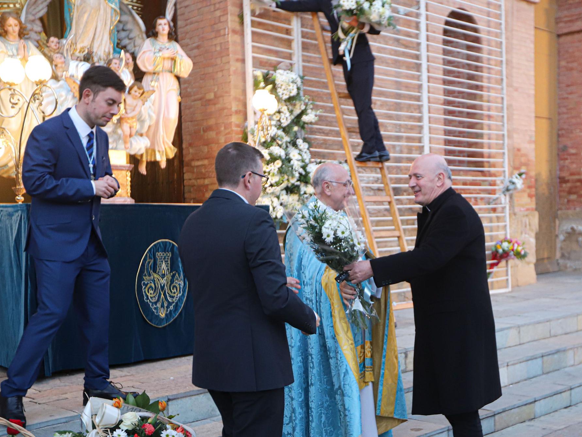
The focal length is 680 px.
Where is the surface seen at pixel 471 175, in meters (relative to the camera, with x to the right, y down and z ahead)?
(2.81, -0.67, 10.73)

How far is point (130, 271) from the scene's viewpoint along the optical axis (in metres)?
5.30

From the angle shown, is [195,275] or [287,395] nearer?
[195,275]

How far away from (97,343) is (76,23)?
3634 millimetres

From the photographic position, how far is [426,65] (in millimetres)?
9274

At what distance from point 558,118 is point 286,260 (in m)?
11.2

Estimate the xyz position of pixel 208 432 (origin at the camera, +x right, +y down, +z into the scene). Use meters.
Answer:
(-0.52, 1.35, 4.30)

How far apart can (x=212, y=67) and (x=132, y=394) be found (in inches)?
203

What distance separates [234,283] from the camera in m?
2.66

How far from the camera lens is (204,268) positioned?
8.80ft

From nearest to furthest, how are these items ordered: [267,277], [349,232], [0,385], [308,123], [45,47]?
1. [267,277]
2. [349,232]
3. [0,385]
4. [45,47]
5. [308,123]

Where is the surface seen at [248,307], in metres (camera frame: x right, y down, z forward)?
(-0.17, 0.35, 2.69)

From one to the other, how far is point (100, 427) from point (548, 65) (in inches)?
504

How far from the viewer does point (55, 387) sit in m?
4.67

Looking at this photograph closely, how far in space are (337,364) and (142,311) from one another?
215 cm

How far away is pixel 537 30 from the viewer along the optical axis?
43.0ft

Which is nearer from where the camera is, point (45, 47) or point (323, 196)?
point (323, 196)

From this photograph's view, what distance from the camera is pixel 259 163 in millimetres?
2811

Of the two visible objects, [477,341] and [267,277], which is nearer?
[267,277]

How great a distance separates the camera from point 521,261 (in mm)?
10906

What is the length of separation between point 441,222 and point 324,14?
5.16 meters

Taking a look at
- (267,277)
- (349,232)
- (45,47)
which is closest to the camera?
(267,277)

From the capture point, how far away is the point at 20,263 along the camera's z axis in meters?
4.71
